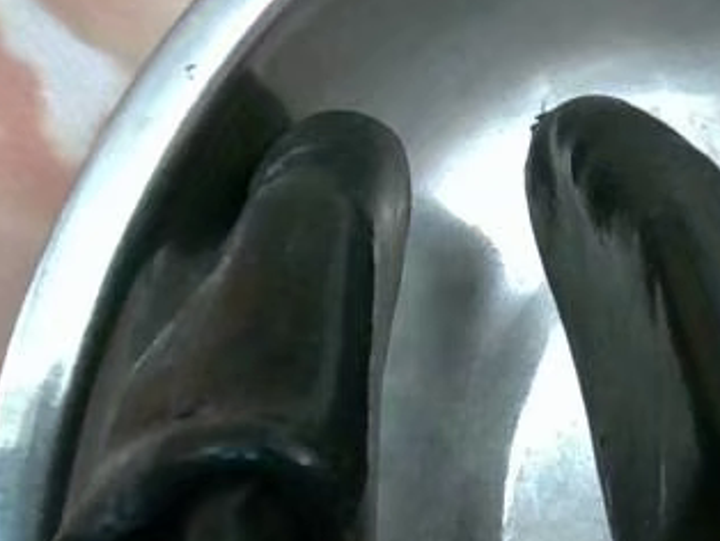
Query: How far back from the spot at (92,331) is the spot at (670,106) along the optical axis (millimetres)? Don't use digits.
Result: forty-three millimetres
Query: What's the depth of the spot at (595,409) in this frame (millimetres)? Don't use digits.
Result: eighty-three millimetres
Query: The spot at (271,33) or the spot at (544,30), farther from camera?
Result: the spot at (544,30)
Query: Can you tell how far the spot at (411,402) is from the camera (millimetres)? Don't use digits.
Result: one hundred ten millimetres
